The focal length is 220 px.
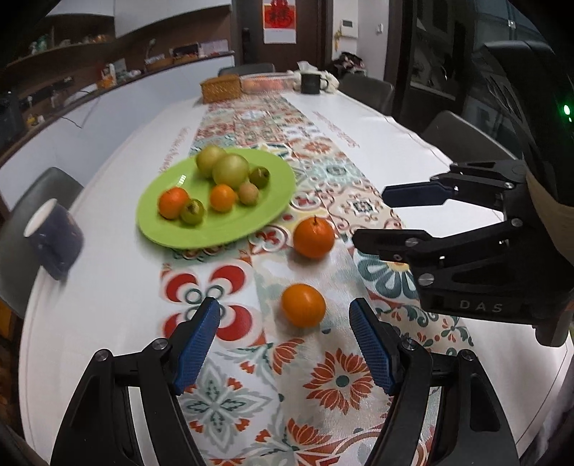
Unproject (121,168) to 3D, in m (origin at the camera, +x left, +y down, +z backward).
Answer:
(0.384, -0.178, -0.395)

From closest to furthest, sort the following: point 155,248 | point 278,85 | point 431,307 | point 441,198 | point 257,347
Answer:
1. point 431,307
2. point 441,198
3. point 257,347
4. point 155,248
5. point 278,85

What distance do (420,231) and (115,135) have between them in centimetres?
170.3

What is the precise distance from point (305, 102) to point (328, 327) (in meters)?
0.744

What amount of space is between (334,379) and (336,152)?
0.365 meters

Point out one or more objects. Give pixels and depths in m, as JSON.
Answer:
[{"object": "orange", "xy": [303, 304], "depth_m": 0.159}]

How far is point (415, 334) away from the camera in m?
0.160

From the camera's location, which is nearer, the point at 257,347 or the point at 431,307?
the point at 431,307

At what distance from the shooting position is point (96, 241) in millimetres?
242

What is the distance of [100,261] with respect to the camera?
0.218 metres

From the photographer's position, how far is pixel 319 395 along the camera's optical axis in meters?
0.135

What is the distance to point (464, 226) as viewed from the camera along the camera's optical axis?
25.3 centimetres

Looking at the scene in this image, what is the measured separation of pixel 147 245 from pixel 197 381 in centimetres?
17.5

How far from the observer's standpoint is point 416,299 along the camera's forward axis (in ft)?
0.603

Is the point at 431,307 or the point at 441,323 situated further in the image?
the point at 441,323

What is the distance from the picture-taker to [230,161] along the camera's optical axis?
262 millimetres

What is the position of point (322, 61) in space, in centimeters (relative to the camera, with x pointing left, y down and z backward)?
(-40.2, -191.0, -170.6)

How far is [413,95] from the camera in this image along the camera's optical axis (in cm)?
145.1
